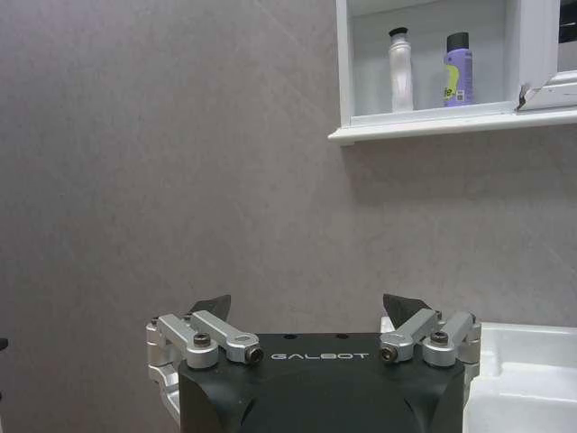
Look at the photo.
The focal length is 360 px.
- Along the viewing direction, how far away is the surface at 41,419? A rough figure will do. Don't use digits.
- One hundred sixteen centimetres.
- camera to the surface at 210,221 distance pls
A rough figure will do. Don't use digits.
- Eighty-six centimetres.
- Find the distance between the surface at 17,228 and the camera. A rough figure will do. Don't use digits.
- One hundred seven centimetres.
